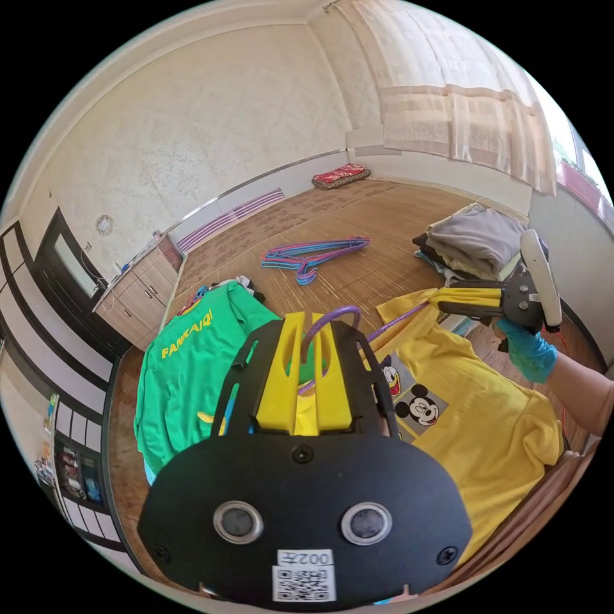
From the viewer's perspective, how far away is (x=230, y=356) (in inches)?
19.61

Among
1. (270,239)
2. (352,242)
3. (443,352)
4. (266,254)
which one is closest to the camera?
(443,352)

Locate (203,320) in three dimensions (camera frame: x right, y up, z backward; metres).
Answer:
(-0.430, -0.032, -0.659)

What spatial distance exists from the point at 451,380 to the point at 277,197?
2.320 meters

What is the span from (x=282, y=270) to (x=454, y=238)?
2.287 feet

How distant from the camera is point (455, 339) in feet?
1.147

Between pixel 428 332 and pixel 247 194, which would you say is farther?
pixel 247 194

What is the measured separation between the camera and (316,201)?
1.519 metres

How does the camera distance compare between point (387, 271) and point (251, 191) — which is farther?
point (251, 191)

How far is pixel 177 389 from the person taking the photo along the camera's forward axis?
0.461 metres

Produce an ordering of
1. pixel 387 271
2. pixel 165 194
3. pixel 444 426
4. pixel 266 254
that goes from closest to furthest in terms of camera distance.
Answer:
1. pixel 444 426
2. pixel 387 271
3. pixel 266 254
4. pixel 165 194

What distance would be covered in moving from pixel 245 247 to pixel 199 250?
885mm

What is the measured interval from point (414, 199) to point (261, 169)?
1.686 m

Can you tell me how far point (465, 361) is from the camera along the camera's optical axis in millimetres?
312

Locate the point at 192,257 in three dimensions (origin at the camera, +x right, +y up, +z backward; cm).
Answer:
(-124.7, 58.1, -162.8)

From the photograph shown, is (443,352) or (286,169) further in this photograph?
(286,169)

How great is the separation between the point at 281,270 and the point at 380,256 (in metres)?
0.454

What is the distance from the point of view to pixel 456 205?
0.839 meters

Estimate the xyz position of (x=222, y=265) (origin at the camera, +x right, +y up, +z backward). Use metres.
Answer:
(-0.608, 0.326, -1.158)

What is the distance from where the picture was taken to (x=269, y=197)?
187.3cm

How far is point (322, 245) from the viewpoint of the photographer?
78.8 centimetres

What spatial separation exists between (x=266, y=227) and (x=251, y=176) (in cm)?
93.9

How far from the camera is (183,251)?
5.842ft
